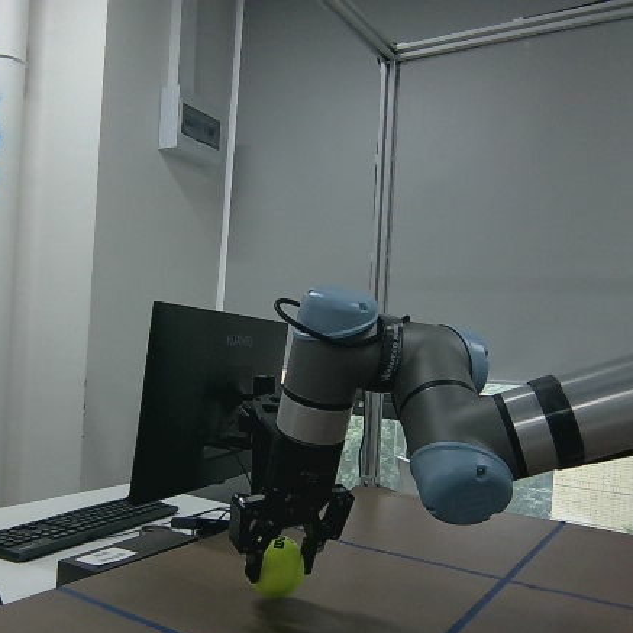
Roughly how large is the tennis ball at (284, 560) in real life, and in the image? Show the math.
Actual size ≈ 7.0 cm
Edges: (273, 597), (292, 539)
Size in the image = √((292 − 273)² + (597 − 539)²) = 61 px
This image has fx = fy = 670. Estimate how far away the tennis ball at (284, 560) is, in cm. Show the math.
Distance from the camera = focal length × actual size ÷ size in the image = 670 × 7.0 ÷ 61 = 76.9 cm
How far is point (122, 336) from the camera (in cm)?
249.6
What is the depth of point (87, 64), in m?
2.399
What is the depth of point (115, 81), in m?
2.419
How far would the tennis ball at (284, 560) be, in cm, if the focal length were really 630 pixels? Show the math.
Distance from the camera = focal length × actual size ÷ size in the image = 630 × 7.0 ÷ 61 = 72.3 cm
